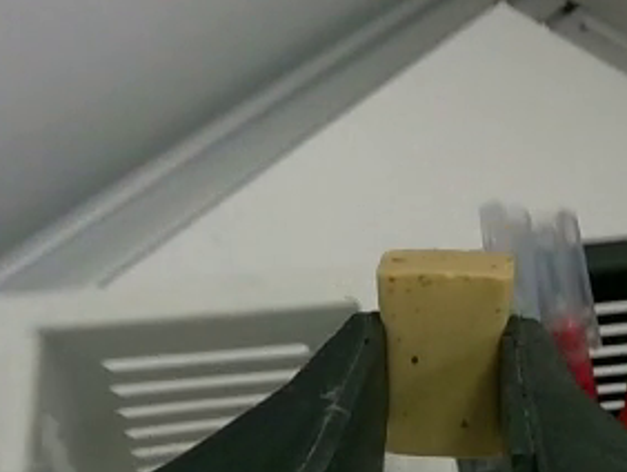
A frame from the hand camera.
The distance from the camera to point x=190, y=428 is 257 mm.
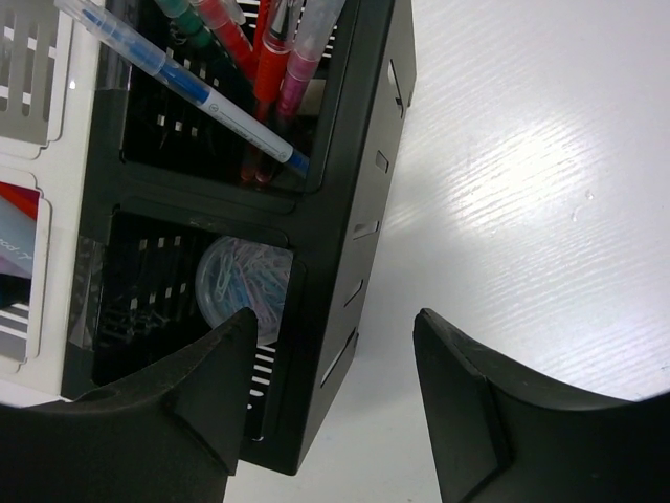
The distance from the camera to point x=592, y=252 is 242 mm.
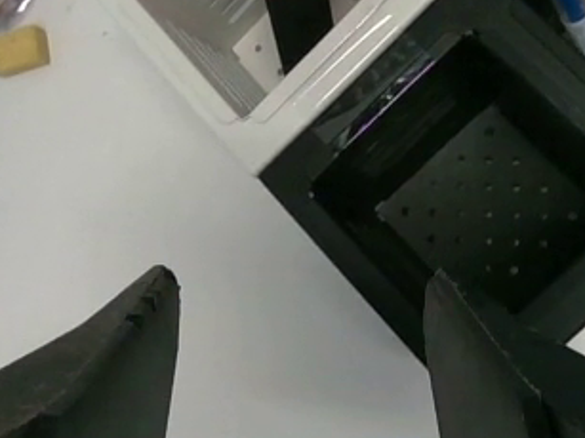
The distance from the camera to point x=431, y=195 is 343 mm.
